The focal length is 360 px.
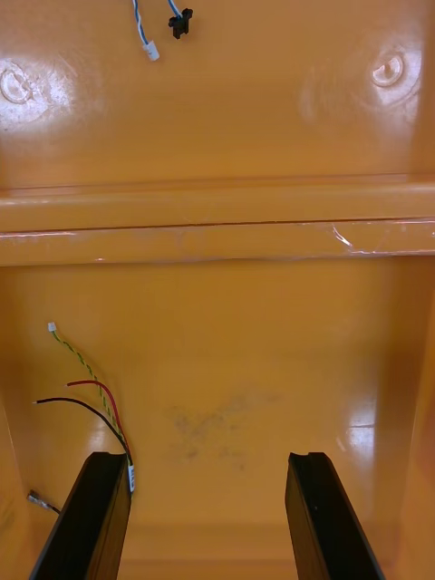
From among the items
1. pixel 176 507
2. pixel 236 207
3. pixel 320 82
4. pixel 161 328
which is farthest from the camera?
pixel 176 507

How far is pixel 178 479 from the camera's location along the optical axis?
27.7 centimetres

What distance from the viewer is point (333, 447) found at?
10.46 inches

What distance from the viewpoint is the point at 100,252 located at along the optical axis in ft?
0.53

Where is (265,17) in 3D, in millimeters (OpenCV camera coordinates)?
(30, -145, 189)

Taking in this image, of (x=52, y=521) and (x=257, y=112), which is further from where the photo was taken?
(x=52, y=521)

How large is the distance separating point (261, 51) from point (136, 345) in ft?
0.63

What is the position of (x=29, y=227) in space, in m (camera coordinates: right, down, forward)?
(-0.081, -0.028, 0.160)

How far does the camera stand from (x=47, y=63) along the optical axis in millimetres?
198

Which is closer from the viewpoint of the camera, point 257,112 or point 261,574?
point 257,112

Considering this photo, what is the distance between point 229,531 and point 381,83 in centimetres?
33.7

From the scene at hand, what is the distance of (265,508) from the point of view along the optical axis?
0.930 feet

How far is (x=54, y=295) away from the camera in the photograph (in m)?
0.24

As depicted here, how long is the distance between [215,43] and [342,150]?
9.2cm

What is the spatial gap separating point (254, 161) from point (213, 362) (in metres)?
0.13

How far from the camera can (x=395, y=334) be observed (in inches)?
9.42

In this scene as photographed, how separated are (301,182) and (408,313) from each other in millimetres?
113

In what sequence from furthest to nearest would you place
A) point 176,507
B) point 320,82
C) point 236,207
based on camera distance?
point 176,507 → point 320,82 → point 236,207

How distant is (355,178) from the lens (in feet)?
0.68

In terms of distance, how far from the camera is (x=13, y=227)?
160mm

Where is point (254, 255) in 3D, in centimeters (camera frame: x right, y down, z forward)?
(2.0, -1.6, 16.1)

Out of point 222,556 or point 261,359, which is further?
point 222,556

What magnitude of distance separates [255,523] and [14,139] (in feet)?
1.08
